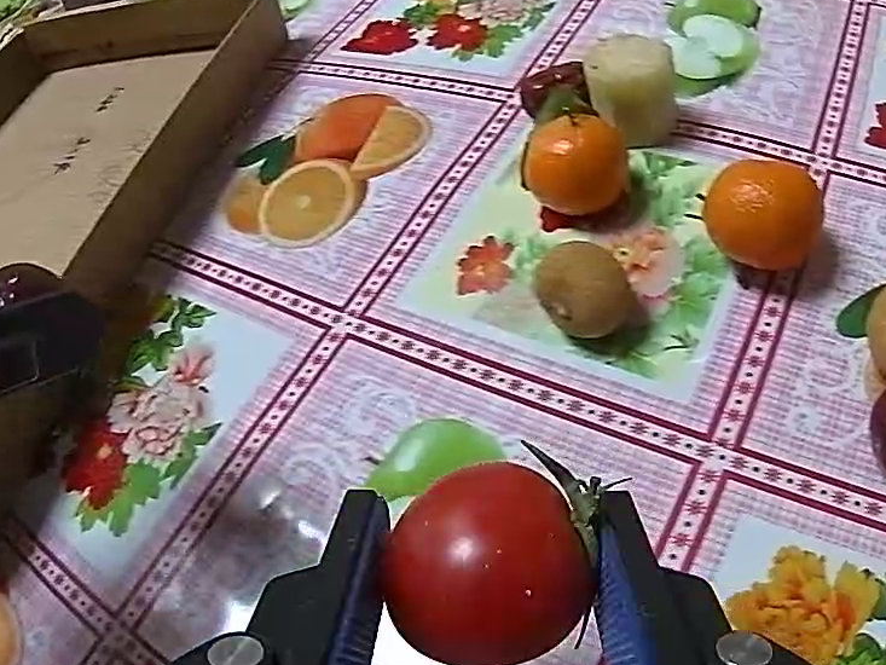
If one sentence says the kiwi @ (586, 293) is not left of centre and another says the kiwi is not right of centre, which sentence is correct, the first or the second? Answer: the first
If the lens is focused on the red tomato @ (486, 566), should I tell the photographer to turn the focus farther or nearer to sharpen the kiwi? Answer: farther
For a time-of-flight sensor at the lens, would the kiwi or the red tomato @ (486, 566) return its echo earlier? Answer the kiwi or the red tomato @ (486, 566). Answer: the red tomato
After flipping this image so top swaps with bottom, is the kiwi on the right or left? Answer: right
